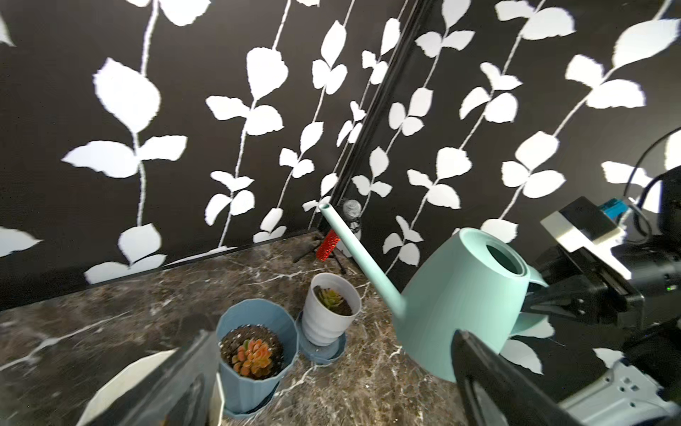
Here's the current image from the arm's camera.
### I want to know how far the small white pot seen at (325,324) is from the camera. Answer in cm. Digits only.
51.7

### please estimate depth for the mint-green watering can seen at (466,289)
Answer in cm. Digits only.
26.1

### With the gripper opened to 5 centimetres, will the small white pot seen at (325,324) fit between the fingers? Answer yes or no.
no

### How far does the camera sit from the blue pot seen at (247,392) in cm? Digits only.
34.8

